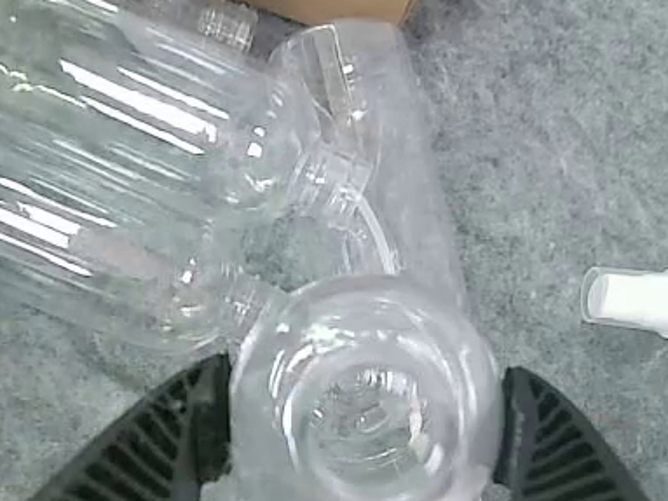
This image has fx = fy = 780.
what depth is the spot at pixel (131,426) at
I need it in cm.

11.1

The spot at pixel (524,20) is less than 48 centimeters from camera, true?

Yes

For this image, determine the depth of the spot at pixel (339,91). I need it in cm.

22.6

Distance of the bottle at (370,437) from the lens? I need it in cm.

13.1

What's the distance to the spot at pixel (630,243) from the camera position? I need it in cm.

25.8

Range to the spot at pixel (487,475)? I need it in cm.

13.0

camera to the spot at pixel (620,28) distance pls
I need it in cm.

28.1

